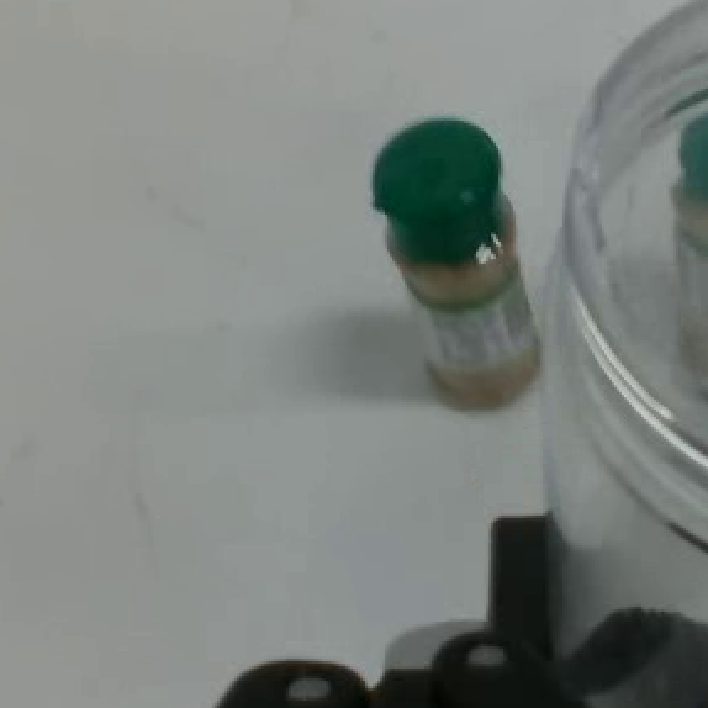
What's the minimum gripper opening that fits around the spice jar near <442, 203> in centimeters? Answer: 3.3
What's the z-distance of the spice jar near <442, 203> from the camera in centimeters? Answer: 40.1
